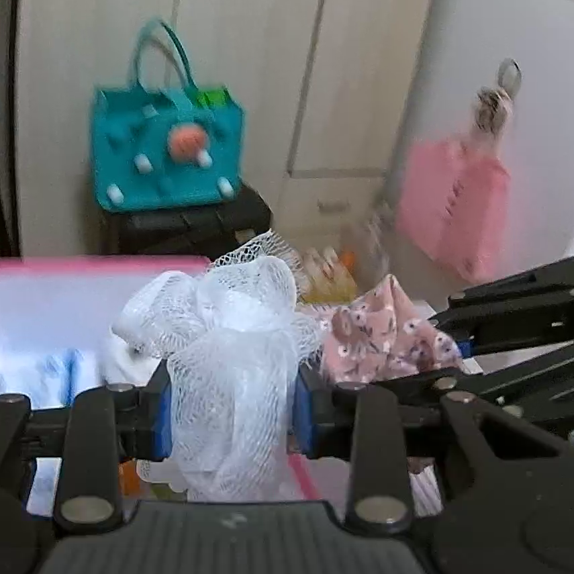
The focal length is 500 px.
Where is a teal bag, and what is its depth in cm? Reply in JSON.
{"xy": [137, 177], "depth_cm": 93.1}
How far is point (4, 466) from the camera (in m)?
0.069
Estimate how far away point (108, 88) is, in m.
0.976
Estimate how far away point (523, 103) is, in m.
0.933
